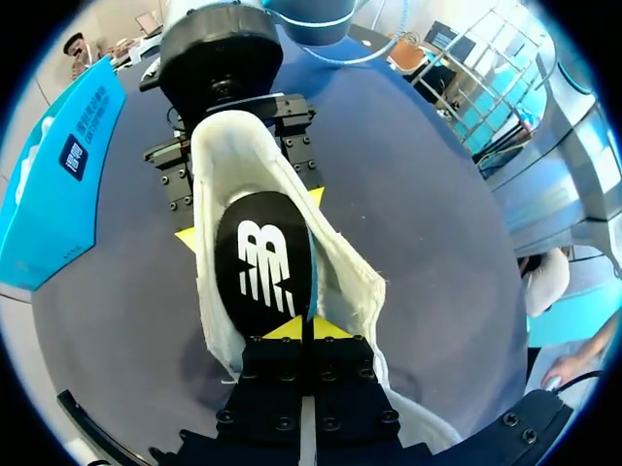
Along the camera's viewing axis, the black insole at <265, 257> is 4.3 inches out.
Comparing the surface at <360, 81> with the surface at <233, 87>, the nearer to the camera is the surface at <233, 87>.
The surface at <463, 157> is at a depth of 11.4 inches.
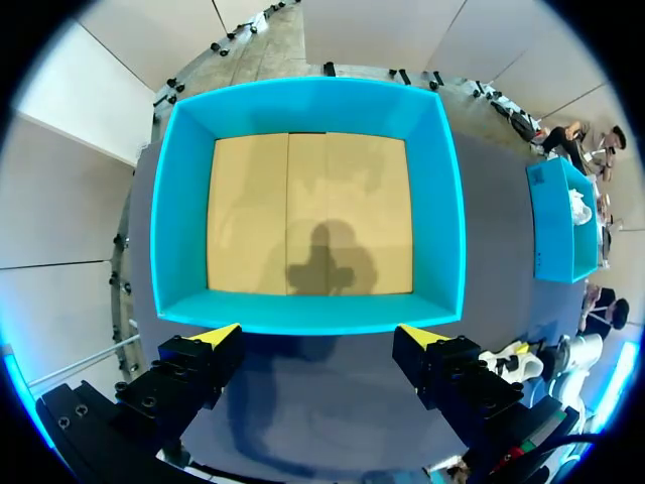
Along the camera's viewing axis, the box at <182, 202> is 10.3 inches out.
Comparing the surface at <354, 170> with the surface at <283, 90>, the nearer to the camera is the surface at <283, 90>.
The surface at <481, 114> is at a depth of 45.7 inches.
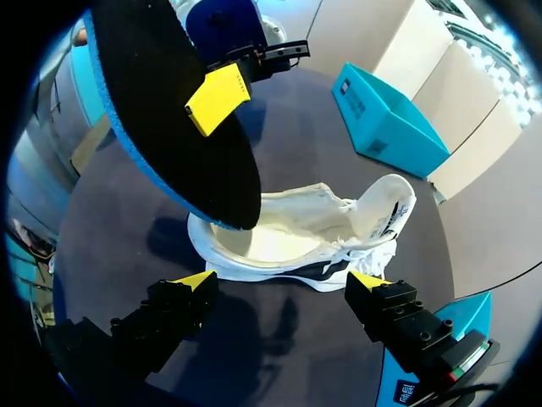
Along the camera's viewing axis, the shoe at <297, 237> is 8.5 inches out.
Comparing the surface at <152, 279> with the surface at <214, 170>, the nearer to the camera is the surface at <214, 170>.
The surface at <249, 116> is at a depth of 14.3 inches.
